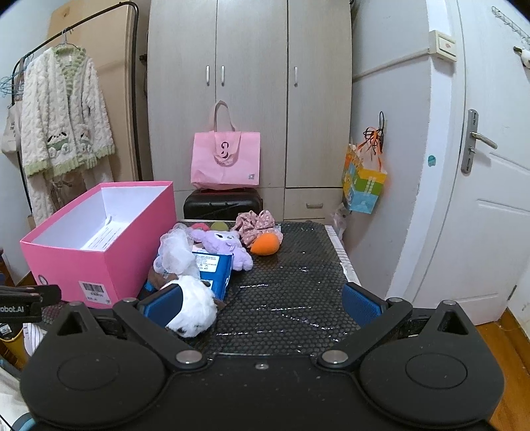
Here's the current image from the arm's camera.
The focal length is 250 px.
Width across the orange sponge, please.
a. 5 centimetres b. 13 centimetres c. 8 centimetres d. 3 centimetres
=> a
I'd like the distance from the camera to the orange sponge.
a. 10 centimetres b. 5 centimetres c. 21 centimetres d. 45 centimetres
=> d
Is the white plush at (x=197, y=315) nearer the camera than the purple plush at (x=216, y=241), or is it the reverse?
a. the white plush b. the purple plush
=> a
